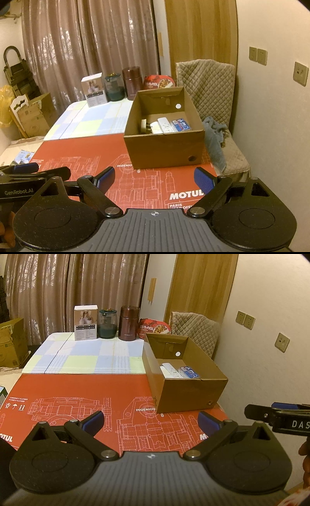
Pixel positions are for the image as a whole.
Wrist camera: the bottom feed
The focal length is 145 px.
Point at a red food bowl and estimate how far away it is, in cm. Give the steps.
Position in the image: (154, 328)
Opposite edges: (138, 328), (170, 332)
Span in pixels = sqrt((170 - 138)^2 + (332 - 328)^2) = 32 px
Actual span: about 19.3 cm
Distance from the camera = focal length * actual span / span in pixels = 145 * 19.3 / 32 = 87.5 cm
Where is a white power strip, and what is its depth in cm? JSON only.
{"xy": [172, 370], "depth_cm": 59.6}
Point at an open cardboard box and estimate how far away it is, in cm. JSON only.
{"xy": [191, 395], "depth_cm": 40.6}
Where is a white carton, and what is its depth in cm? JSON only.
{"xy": [85, 323], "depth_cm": 69.2}
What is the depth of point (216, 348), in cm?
113.4
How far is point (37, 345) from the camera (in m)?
1.431
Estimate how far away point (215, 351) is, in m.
1.146
